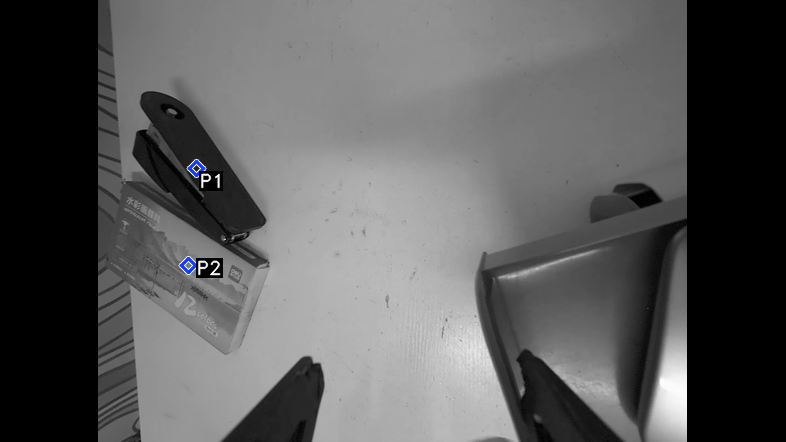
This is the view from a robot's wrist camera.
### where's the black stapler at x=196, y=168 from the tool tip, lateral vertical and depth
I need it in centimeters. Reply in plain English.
The move is 20 centimeters left, 1 centimeter up and 18 centimeters forward.

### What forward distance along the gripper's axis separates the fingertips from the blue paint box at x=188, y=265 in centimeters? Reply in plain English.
17 centimeters in the pointing direction.

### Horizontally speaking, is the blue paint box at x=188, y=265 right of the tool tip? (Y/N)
N

